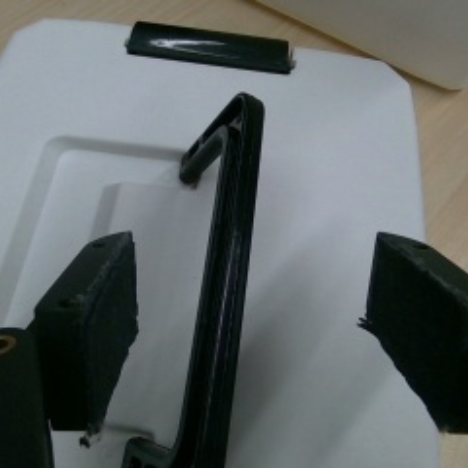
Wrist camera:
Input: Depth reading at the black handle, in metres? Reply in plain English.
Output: That's 0.099 meters.
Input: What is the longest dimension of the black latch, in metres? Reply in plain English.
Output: I'd say 0.067 meters.
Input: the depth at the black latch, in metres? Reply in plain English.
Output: That's 0.176 meters.
